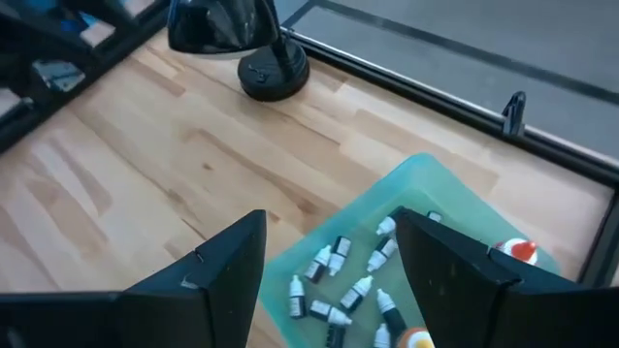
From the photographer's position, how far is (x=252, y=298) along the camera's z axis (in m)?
0.09

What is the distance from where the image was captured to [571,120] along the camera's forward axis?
4.733 feet

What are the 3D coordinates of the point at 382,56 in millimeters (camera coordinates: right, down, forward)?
(422, -677, 1816)

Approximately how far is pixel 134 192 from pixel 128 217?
0.04m

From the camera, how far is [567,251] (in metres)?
0.37

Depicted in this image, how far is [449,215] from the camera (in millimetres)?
405

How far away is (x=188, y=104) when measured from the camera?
1.893 feet

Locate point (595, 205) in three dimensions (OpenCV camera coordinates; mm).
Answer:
(351, 38, 387)

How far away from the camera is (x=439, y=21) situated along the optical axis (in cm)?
189.0

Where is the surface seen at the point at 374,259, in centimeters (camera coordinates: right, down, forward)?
(8.0, 10.4, 38.5)

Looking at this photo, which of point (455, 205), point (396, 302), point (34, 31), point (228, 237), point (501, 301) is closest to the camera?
point (501, 301)

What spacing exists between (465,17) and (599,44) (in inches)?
26.47

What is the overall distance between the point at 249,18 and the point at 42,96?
1.687ft

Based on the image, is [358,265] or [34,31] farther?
[358,265]

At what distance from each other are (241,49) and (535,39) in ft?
6.50

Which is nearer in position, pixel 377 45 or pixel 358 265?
pixel 358 265

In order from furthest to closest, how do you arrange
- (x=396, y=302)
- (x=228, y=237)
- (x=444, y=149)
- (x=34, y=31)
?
(x=444, y=149) > (x=396, y=302) > (x=34, y=31) > (x=228, y=237)

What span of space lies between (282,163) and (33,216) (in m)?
0.42

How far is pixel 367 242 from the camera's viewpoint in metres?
0.41

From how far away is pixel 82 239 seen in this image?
1.540ft

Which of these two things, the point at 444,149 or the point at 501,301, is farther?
the point at 444,149

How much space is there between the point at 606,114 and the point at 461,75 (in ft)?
2.13

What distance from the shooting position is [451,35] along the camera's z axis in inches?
71.54
